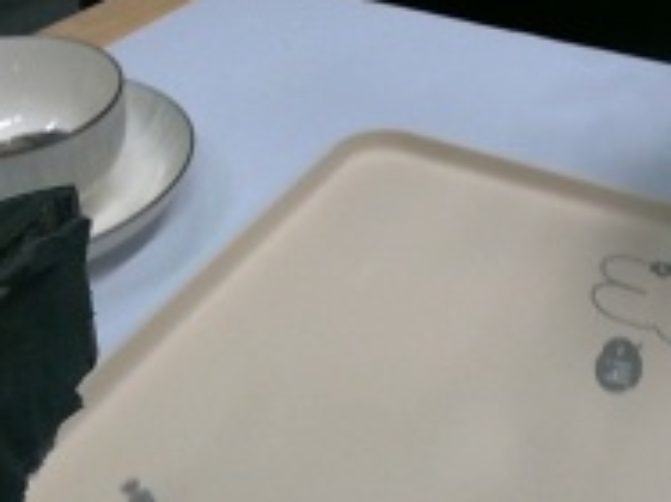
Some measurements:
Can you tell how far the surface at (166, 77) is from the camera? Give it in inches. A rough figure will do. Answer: 21
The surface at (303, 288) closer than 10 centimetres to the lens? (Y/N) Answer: N
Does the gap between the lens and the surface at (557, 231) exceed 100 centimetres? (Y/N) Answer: N
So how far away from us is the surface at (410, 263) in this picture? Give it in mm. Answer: 374
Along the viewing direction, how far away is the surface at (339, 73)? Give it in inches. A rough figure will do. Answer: 21
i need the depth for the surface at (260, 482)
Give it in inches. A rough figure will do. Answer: 11
